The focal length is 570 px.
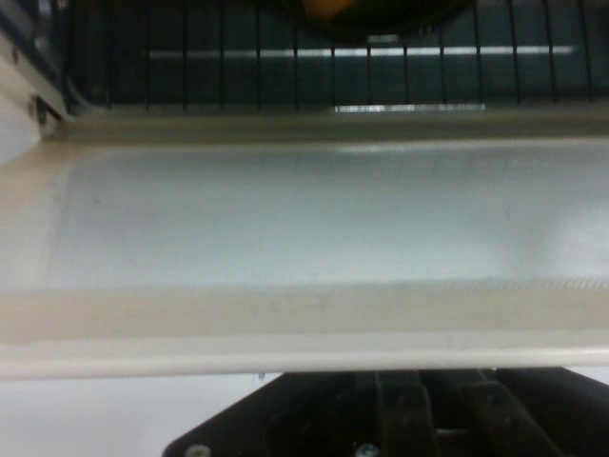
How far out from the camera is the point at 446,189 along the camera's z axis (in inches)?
15.03

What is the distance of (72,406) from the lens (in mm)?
346

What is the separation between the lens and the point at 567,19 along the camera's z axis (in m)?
0.38

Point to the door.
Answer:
(313, 238)

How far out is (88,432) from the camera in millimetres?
342
